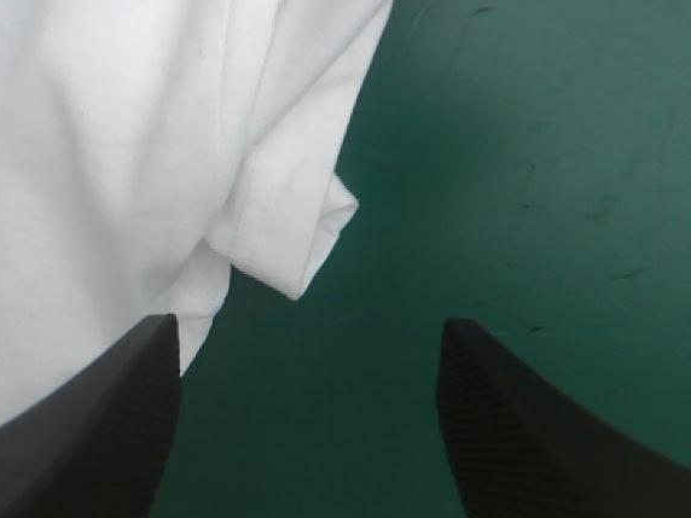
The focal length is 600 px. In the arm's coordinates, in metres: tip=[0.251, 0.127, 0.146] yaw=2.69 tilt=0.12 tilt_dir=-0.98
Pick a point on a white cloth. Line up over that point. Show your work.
White cloth: pixel (137, 104)
Going straight down, the gripper lands at: (328, 248)
Error right in the image ≈ -0.055 m
Error up in the image ≈ 0.042 m
Image right, in the arm's axes = (cos(yaw), sin(yaw)) = (cos(2.69), sin(2.69)) = (-0.900, 0.436)
Image up, in the arm's axes = (-sin(yaw), cos(yaw)) = (-0.436, -0.900)
Move = error right * image right + error up * image up = -0.055 * (-0.900, 0.436) + 0.042 * (-0.436, -0.900) = (0.031, -0.062) m
Target = tip + move = (0.251, 0.127) + (0.031, -0.062) = (0.282, 0.065) m
Length of the move = sqrt(0.031^2 + (-0.062)^2) = 0.069 m
Lined up before the move (within 0.02 m)? 0.069 >= 0.02, so no
